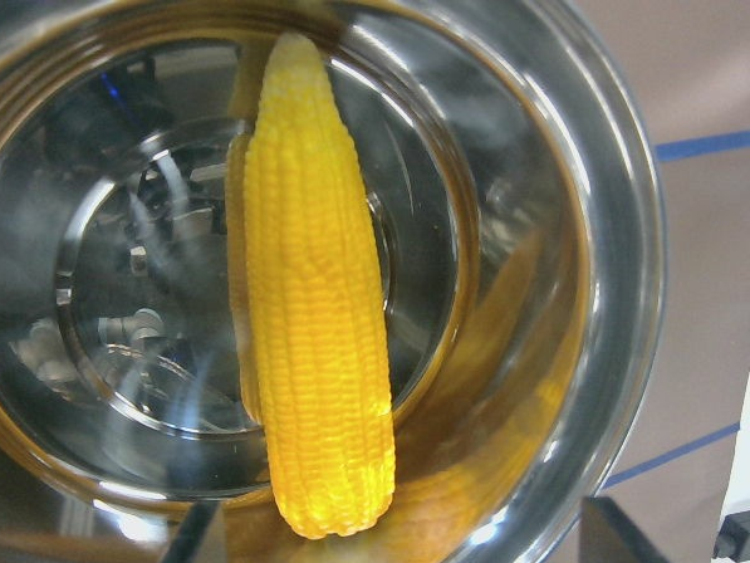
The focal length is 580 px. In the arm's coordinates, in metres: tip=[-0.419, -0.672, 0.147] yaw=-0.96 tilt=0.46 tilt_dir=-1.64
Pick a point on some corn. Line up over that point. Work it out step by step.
Corn: pixel (315, 304)
Where the gripper would land: (334, 416)
Offset right in the image ≈ -0.004 m
Offset up in the image ≈ 0.041 m
Image right, in the arm's axes = (cos(yaw), sin(yaw)) = (cos(-0.96), sin(-0.96)) = (0.574, -0.819)
Image up, in the arm's axes = (-sin(yaw), cos(yaw)) = (0.819, 0.574)
Move = offset right × image right + offset up × image up = -0.004 × (0.574, -0.819) + 0.041 × (0.819, 0.574) = (0.031, 0.027) m
New position = tip + move = (-0.419, -0.672) + (0.031, 0.027) = (-0.388, -0.645) m
Length of the move = √(0.031² + 0.027²) = 0.041 m
Lined up to begin with (within 0.02 m)? 0.041 ≥ 0.02, so no
